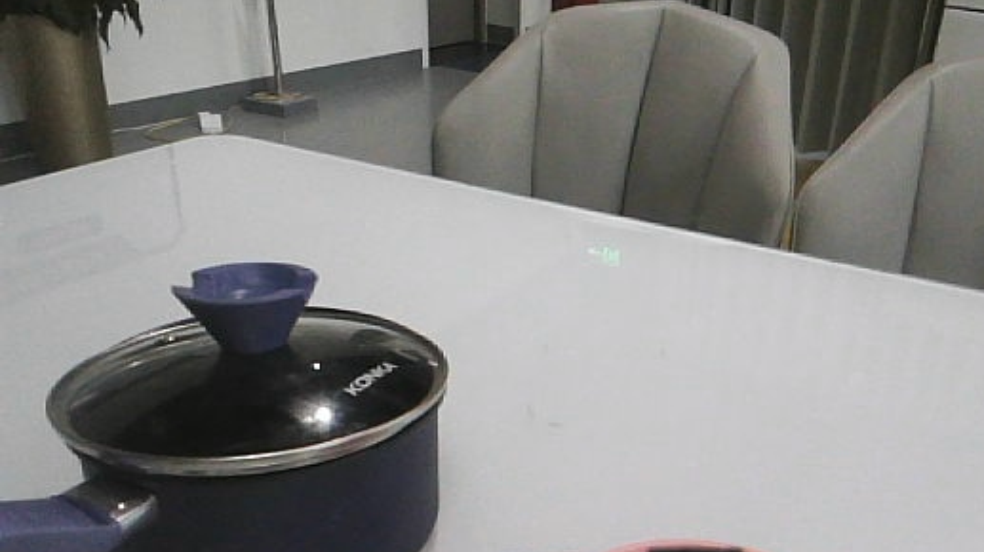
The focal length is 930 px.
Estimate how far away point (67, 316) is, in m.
0.697
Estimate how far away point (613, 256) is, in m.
0.864
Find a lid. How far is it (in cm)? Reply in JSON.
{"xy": [179, 404], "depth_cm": 39.6}
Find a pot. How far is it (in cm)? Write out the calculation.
Location: (252, 438)
Edge pixels: (59, 381), (437, 510)
Size in the image = √((437 - 59)² + (510 - 381)²) = 399 px
True size ≈ 17.9 cm
Depth = focal length × true size / size in the image = 930 × 17.9 / 399 = 41.7 cm
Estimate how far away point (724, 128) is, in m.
1.160
